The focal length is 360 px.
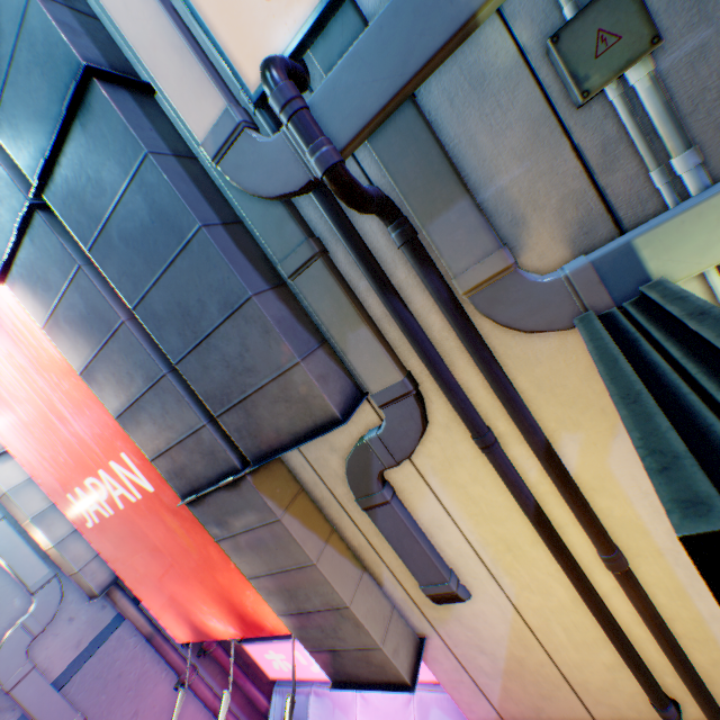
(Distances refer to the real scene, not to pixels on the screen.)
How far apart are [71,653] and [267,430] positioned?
18.3 feet

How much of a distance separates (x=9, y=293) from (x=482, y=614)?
5.46m

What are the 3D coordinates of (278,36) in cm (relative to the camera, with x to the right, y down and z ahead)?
(-40, -158, 176)

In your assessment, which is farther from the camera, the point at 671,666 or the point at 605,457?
the point at 671,666

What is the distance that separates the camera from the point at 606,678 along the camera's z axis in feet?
9.82

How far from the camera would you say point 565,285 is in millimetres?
1808

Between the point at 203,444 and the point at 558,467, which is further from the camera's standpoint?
the point at 203,444

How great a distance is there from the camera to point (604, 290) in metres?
1.75

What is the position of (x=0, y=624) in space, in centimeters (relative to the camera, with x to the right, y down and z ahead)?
(-475, 350, 476)

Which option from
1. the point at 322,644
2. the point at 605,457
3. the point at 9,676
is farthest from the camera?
the point at 9,676

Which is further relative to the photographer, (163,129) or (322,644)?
(322,644)

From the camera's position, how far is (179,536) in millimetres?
4223

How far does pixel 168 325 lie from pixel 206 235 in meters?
0.80

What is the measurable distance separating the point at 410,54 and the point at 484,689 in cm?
519

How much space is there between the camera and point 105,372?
10.2 ft

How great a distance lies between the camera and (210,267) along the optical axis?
226 centimetres

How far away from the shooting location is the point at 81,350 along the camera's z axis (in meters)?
3.11

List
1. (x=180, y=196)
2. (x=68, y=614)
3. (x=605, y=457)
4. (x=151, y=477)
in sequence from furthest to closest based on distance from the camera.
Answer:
1. (x=68, y=614)
2. (x=151, y=477)
3. (x=605, y=457)
4. (x=180, y=196)

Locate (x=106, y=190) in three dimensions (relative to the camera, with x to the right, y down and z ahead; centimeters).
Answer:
(-164, -110, 233)

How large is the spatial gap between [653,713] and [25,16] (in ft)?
21.6

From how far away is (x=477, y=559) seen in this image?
3.01m

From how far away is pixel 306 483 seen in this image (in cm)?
342

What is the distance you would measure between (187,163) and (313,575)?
3335 millimetres
